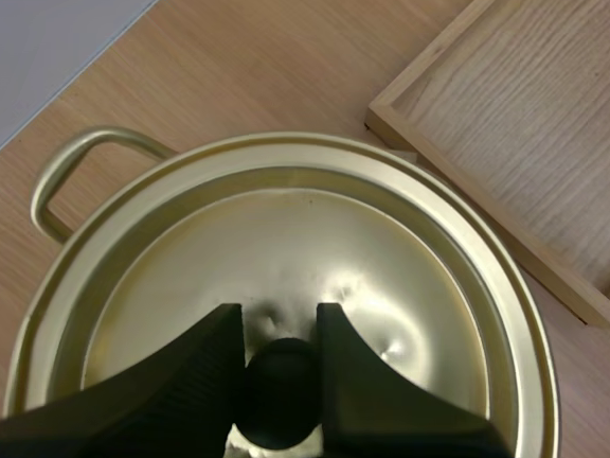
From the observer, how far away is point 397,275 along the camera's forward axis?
14.3cm

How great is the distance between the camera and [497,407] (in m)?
0.14

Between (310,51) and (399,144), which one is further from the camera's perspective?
(310,51)

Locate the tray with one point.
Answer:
(486, 212)

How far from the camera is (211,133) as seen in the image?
23.9cm

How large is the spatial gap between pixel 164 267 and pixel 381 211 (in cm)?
7.9

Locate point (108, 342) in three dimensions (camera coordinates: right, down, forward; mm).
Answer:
(-67, 39, 144)

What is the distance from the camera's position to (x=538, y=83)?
0.22m

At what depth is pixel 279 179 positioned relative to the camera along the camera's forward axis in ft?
0.48

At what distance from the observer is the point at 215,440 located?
0.10 metres

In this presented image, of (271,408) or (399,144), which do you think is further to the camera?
(399,144)

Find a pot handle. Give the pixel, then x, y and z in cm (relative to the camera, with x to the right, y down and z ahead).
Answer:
(66, 175), at (-8.6, -1.9, 15.1)

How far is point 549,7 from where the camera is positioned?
219mm

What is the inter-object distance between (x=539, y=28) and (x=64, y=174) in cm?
24.5

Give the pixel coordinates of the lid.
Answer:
[338,252]

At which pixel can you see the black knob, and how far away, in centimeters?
(282, 380), 11.5 centimeters

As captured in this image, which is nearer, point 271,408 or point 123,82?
point 271,408

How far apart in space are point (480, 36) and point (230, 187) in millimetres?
171

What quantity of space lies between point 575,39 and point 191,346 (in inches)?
9.82

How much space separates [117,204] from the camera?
141 millimetres

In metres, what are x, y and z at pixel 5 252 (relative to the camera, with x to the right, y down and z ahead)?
(-0.172, 0.014, 0.243)
